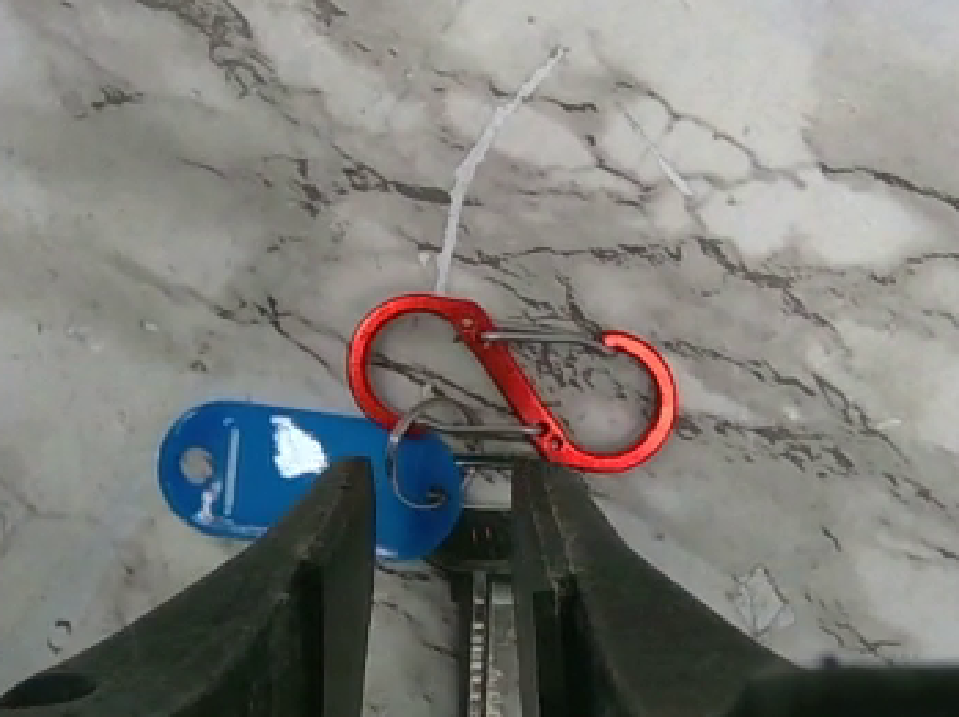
To slide the blue key seen at (240, 462) until it touches the red clip seen at (490, 342), which way, left or right, must the blue key seen at (240, 462) be pushed as seen in the image?
right

One person says the red clip seen at (490, 342) is left of the blue key seen at (240, 462) in the camera view; another says right. Which word did the correct person use: left or right?
right

Turn the image upside down: which of the red clip seen at (490, 342) or the blue key seen at (240, 462) would now appear lower?
the red clip

